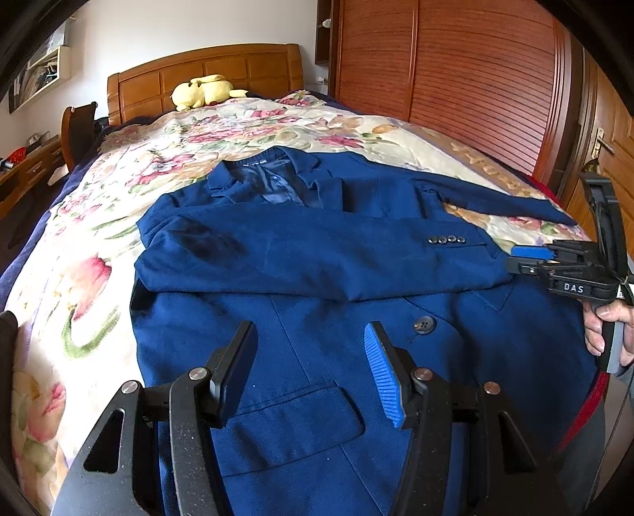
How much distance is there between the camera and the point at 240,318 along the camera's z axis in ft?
0.660

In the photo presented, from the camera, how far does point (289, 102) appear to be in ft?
4.199

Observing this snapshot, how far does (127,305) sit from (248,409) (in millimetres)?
180

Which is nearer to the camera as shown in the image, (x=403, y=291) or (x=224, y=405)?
(x=224, y=405)

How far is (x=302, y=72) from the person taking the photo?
138.7 centimetres

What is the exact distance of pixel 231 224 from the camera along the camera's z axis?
0.297 m

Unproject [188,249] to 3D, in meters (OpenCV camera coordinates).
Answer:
(-0.128, -0.018, 0.230)

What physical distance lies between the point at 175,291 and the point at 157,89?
1.672 m

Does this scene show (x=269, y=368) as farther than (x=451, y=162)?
No

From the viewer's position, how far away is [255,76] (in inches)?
50.52

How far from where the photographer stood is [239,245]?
0.273m

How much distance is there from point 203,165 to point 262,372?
510 millimetres

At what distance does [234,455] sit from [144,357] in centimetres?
11.1

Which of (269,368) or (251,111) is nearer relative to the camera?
(269,368)

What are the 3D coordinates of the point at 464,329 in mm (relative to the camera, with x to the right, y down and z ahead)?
(143, 58, 192)

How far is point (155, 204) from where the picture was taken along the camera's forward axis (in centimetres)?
33.7

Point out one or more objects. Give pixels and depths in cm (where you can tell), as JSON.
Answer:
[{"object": "wooden headboard", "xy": [234, 66], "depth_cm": 118.5}, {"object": "floral bedspread", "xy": [71, 286]}, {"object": "navy blue blazer", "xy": [317, 330], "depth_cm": 19.9}]

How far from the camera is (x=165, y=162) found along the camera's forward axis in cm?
54.7
